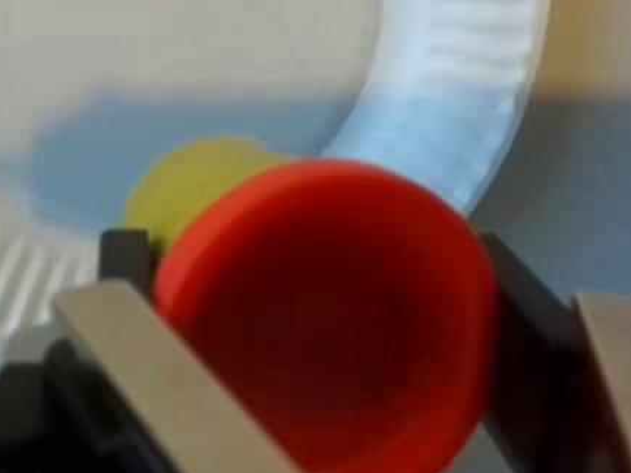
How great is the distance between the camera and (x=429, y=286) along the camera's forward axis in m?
0.163

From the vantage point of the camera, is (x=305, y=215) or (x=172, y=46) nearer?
(x=305, y=215)

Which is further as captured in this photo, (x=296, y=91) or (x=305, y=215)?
(x=296, y=91)

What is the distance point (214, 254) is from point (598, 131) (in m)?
0.203

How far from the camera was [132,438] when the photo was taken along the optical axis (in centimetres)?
10.2

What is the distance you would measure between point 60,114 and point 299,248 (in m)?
0.172

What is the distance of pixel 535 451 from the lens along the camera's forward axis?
152mm

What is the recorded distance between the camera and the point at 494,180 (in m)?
0.333

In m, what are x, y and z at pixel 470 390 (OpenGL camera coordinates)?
(0.021, -0.022, -0.163)

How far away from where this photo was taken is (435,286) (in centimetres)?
16.3

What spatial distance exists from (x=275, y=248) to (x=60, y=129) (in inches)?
6.84

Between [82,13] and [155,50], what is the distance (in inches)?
0.94

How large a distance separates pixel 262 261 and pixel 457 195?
163mm

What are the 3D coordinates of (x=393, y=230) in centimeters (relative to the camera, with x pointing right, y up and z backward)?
(1.1, 0.1, -16.1)

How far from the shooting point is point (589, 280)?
1.142 feet

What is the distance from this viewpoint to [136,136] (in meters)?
0.317

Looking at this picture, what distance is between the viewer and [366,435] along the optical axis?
168 mm

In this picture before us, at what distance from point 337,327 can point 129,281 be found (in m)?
0.038

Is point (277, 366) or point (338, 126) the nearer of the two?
point (277, 366)

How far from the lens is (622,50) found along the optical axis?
31.8cm

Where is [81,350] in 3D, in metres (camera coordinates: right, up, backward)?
(-0.026, -0.013, -0.119)
